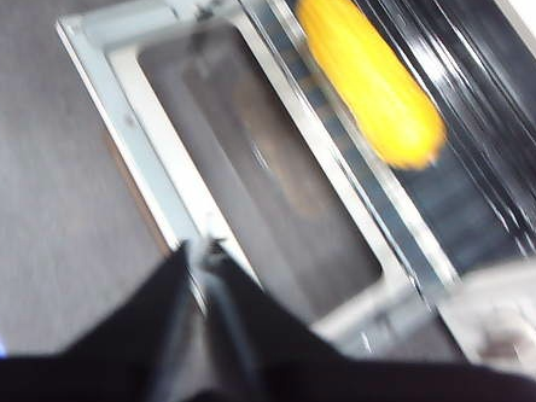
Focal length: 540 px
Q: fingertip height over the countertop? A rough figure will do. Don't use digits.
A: Two hundred thirty-one millimetres
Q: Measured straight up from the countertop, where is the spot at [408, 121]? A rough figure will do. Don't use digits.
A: One hundred seventeen millimetres
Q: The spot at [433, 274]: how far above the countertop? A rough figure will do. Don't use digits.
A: Forty-four millimetres
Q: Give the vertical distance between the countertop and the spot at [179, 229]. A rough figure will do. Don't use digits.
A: Forty-one millimetres
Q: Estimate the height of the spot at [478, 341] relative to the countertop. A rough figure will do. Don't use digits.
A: Fifty-two millimetres
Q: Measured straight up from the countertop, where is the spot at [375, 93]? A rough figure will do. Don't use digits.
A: One hundred ten millimetres
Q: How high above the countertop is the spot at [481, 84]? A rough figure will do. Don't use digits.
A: Forty-nine millimetres
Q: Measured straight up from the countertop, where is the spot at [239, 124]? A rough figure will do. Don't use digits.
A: Zero millimetres
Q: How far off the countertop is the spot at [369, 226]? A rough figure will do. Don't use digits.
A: Thirty-two millimetres
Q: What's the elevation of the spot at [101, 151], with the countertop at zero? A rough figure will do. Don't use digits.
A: Zero millimetres
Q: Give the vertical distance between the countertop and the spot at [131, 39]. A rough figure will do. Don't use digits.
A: Thirty-six millimetres
